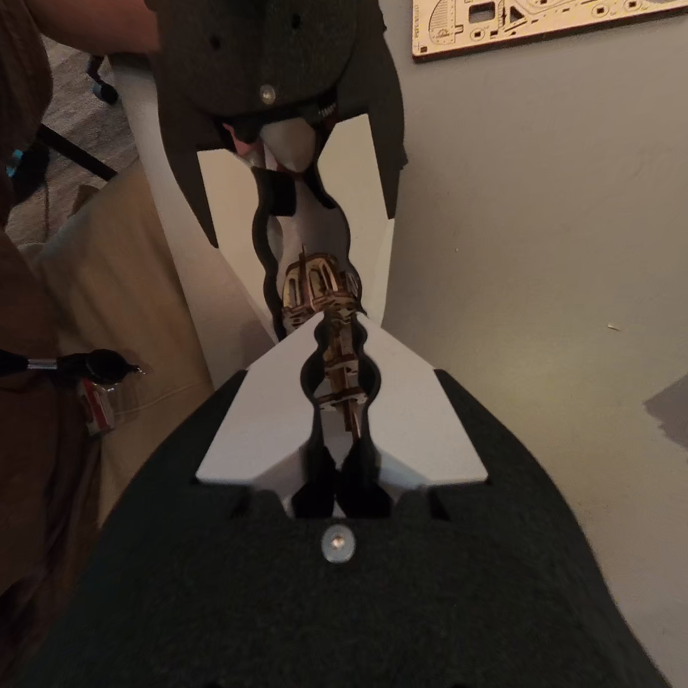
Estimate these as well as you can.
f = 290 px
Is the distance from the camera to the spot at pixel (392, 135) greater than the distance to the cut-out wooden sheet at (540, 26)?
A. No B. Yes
A
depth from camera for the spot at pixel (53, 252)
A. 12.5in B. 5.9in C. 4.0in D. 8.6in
A
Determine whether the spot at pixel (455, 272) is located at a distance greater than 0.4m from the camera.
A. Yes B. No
B
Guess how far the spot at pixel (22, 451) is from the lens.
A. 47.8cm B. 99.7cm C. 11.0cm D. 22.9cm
D
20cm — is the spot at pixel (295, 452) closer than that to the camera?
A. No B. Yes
B
